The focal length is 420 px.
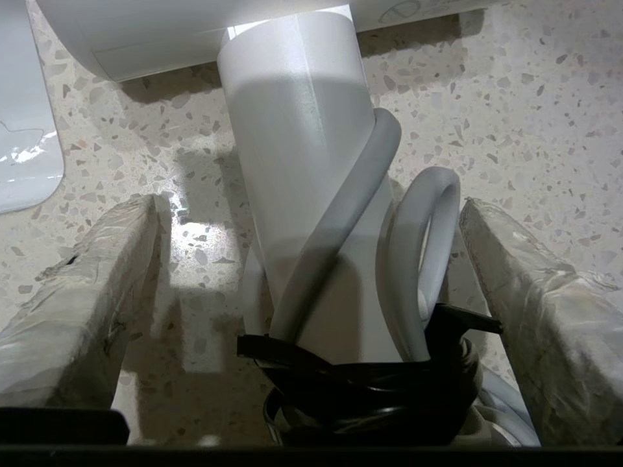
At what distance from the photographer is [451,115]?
145 mm

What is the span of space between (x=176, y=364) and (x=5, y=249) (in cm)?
6.4

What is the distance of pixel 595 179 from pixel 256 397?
5.57 inches

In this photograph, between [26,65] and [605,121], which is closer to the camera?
[26,65]

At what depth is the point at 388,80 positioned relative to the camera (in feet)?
0.46

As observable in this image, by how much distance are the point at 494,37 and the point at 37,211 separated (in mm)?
160

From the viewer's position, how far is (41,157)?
121mm

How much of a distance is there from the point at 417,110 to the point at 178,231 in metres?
0.09

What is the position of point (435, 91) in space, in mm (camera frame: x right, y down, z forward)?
(41, -48, 144)

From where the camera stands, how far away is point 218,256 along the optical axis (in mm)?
132

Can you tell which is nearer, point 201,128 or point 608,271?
point 201,128

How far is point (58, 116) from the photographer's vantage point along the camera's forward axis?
0.12 metres

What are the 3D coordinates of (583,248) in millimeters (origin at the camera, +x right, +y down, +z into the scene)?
(97, 6, 157)

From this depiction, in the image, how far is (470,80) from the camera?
0.15m

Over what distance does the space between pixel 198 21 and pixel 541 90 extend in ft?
0.39

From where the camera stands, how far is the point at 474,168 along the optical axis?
5.81 inches

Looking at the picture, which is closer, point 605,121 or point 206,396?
point 206,396

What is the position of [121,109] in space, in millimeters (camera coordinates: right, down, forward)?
(-59, -38, 124)

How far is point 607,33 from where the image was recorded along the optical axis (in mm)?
156

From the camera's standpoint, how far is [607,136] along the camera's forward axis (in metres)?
0.16

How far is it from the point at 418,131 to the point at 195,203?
0.08 m
